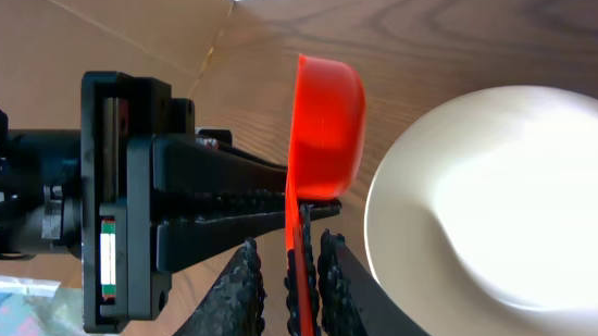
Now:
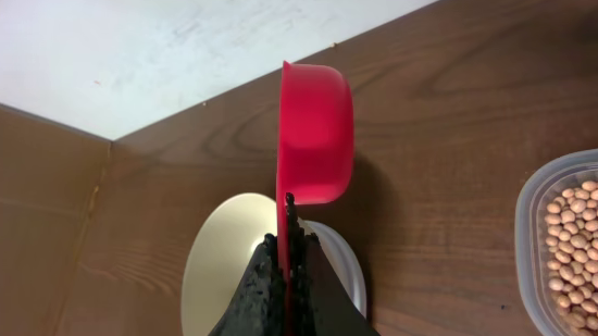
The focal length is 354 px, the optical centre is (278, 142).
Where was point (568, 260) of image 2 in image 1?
out of view
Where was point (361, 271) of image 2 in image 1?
out of view
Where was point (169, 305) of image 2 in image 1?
hidden
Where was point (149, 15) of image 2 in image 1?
out of view
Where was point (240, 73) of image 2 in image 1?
out of view
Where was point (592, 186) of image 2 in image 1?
out of view
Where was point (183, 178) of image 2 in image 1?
[332, 57]
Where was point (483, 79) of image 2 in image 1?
out of view
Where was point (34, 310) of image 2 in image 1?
hidden
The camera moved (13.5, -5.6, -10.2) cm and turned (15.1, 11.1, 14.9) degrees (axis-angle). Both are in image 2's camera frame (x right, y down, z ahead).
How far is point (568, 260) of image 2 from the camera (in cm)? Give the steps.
Match in image 1: out of view, so can't triangulate
Estimated depth ≈ 19.3 cm
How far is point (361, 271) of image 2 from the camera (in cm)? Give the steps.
Match in image 1: out of view, so can't triangulate
Estimated depth ≈ 34.0 cm
